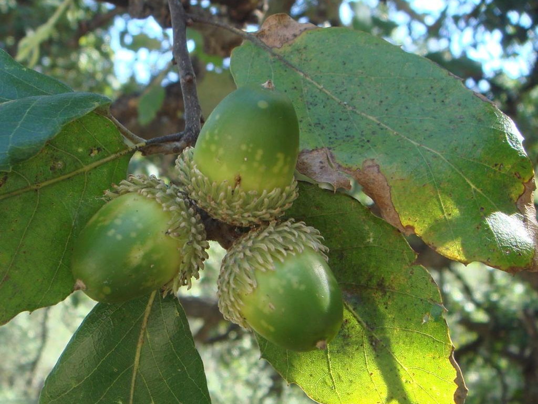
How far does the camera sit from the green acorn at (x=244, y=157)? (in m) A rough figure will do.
Approximately 0.17 meters.
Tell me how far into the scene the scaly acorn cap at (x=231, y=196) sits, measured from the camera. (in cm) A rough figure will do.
18 centimeters.
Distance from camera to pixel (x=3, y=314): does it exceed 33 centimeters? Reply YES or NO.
NO.
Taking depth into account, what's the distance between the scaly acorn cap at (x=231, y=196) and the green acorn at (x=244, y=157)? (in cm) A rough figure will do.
The distance is about 1 centimeter.
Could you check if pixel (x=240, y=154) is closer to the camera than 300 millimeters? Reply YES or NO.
YES.
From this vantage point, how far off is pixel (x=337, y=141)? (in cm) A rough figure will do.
Roughly 19 centimeters.
